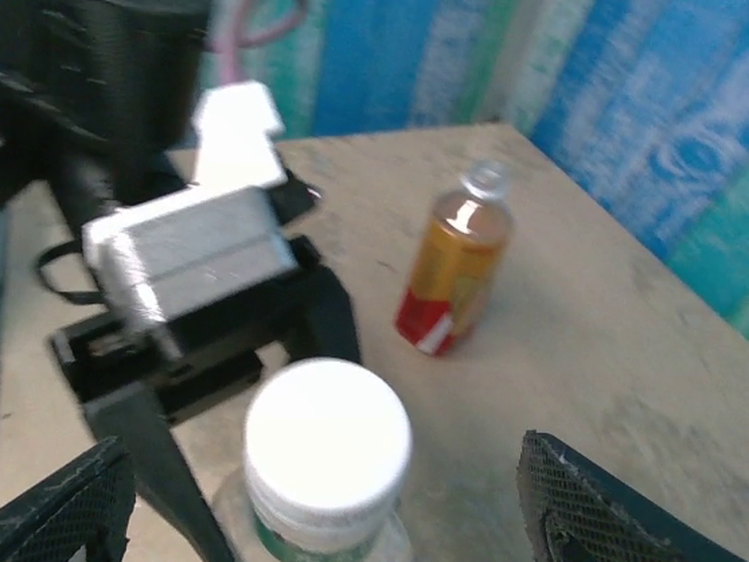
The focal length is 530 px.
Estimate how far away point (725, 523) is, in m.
0.404
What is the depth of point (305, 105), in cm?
76.3
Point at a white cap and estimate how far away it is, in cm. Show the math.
Location: (328, 428)
Opposite edges: (328, 359), (328, 551)
Size in pixels = 551 - 359 = 192 px
Actual size ≈ 4.5 cm
Distance from the camera = focal length × actual size / size in pixels = 530 × 4.5 / 192 = 12.4 cm
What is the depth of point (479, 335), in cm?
51.1
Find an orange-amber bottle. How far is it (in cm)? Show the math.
Location: (469, 229)
Opposite edges: (421, 244), (496, 269)
Size in pixels = √((496 - 421)² + (269 - 244)²) = 79 px
Actual size ≈ 6.2 cm
Distance from the camera = focal length × actual size / size in pixels = 530 × 6.2 / 79 = 41.6 cm
